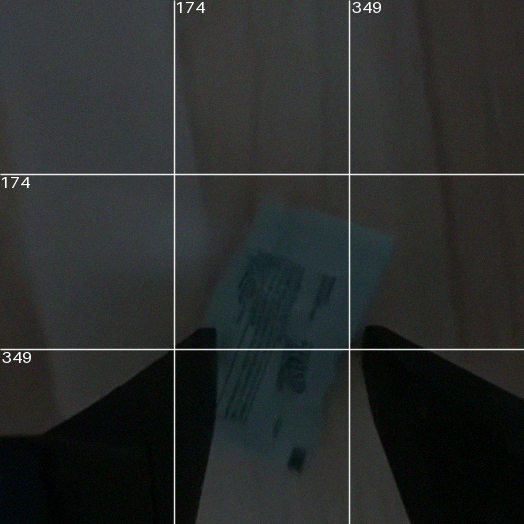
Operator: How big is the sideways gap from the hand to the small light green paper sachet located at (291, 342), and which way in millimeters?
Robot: 1mm to the left
